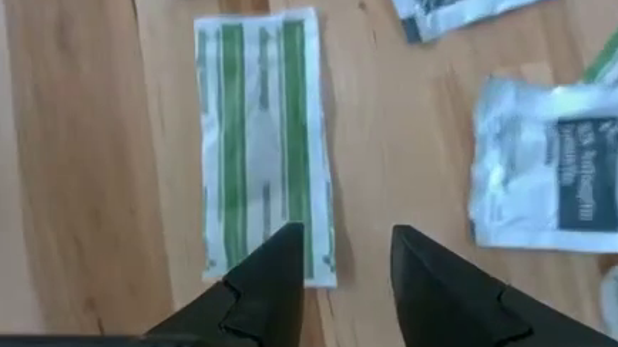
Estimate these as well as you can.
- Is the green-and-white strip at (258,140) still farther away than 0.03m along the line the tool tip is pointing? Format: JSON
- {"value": true}
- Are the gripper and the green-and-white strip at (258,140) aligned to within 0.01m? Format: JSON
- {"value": false}
